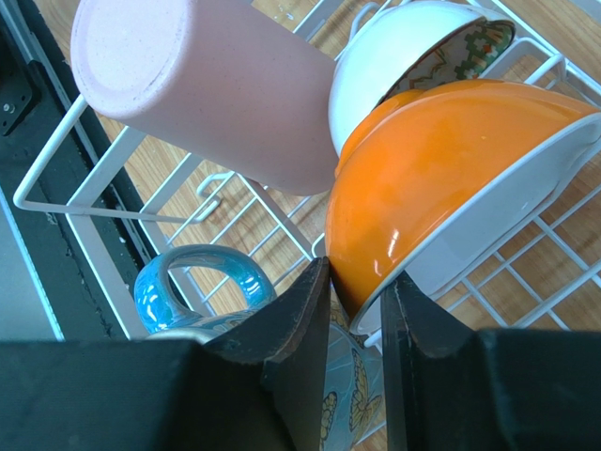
What's the grasp width for the bowl seen at column 463, row 149? Answer in millimetres.
84 mm

